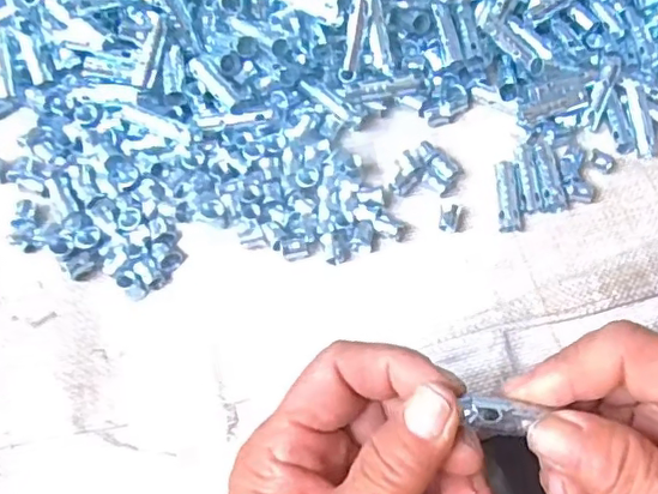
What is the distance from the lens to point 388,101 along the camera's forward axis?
1.198 ft

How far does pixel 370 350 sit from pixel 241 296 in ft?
0.404

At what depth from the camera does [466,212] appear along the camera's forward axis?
1.091ft

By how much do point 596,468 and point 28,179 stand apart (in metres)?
0.308

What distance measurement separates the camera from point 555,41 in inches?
14.17

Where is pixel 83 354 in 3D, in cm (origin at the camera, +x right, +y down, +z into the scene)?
(-10.9, 4.8, 33.3)

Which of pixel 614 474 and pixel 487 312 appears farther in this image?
pixel 487 312

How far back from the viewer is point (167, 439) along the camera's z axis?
1.020ft

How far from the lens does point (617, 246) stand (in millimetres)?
315

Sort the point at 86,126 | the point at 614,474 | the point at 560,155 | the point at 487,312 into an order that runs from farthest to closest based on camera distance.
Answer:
the point at 86,126 > the point at 560,155 > the point at 487,312 > the point at 614,474

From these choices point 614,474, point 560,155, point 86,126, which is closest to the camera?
point 614,474

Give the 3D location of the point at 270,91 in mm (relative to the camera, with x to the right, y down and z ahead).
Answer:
(-29, -82, 358)

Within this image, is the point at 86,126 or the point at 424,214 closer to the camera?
the point at 424,214

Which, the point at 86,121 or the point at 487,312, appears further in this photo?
the point at 86,121

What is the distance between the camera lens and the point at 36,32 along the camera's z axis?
1.257 ft

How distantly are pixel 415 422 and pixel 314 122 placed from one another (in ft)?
0.644

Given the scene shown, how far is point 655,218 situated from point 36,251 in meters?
0.309

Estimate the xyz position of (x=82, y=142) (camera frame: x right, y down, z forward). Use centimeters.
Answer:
(-12.6, -5.6, 37.6)

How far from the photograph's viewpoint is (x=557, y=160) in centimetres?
33.5

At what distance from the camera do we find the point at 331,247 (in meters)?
0.328

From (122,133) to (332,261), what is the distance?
0.137 m

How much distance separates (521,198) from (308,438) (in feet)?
0.564

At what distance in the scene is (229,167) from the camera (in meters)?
0.354
